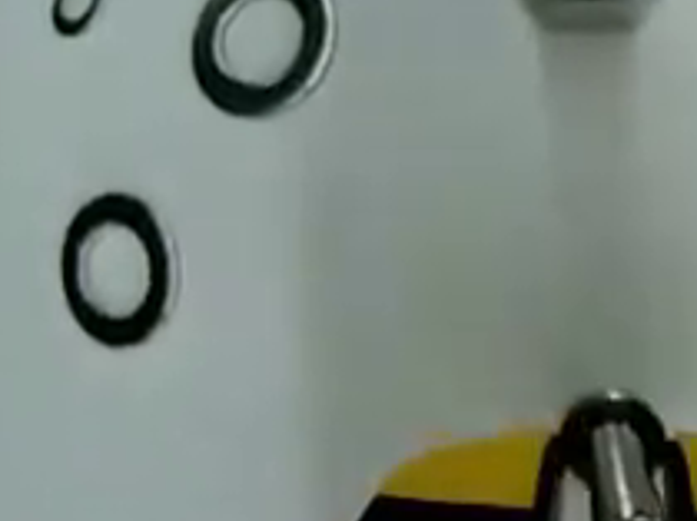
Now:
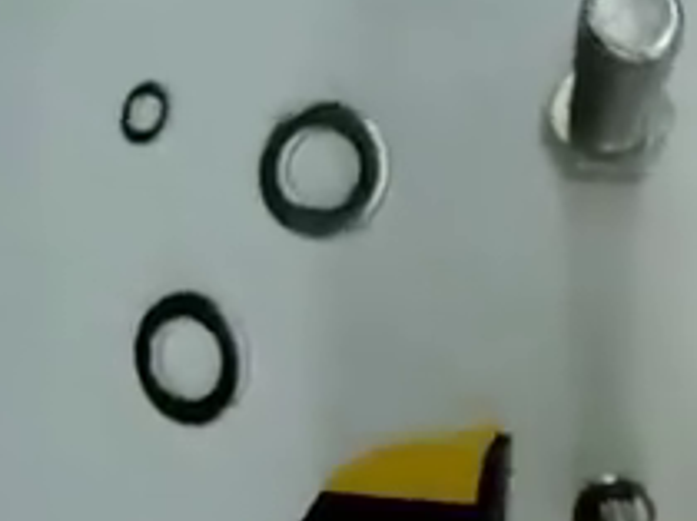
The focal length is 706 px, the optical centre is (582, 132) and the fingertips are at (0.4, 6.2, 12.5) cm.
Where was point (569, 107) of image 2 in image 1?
out of view
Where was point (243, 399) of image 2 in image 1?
[175, 313]
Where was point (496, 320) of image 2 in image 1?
[465, 202]
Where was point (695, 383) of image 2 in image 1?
out of view
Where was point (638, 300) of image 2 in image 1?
[637, 172]
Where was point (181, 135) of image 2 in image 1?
[113, 20]
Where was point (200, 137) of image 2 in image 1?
[132, 20]
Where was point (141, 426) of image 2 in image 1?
[72, 356]
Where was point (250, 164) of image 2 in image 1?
[183, 40]
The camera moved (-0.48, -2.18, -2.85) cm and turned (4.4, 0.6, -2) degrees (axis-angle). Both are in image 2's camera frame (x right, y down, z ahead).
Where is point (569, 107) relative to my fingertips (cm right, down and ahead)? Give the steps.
Same point in image 1: out of view, so can't triangulate
Depth ~ 16.3 cm
Right of the camera = (x - centre x) * depth / focal length = (569 - 582) * 16.3 / 706 = -0.3 cm
Down from the camera = (y - centre y) * depth / focal length = (107 - 132) * 16.3 / 706 = -0.6 cm
From the fingertips = (right, down, depth) - fingertips = (-0.3, -0.6, 16.3) - (0.4, 6.2, 12.5) = (-0.7, -6.8, 3.8) cm
Would the fingertips close on that exact spot? no
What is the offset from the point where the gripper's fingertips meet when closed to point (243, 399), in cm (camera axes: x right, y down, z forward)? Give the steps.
Same point in image 1: (175, 313)
Lens distortion: too large to triangulate
Depth ~ 15.6 cm
Right of the camera ~ -8.6 cm
Down from the camera ~ 6.8 cm
From the fingertips = (right, down, depth) - fingertips = (-8.6, 6.8, 15.6) - (0.4, 6.2, 12.5) = (-9.0, 0.6, 3.1) cm
Would the fingertips close on that exact spot? no
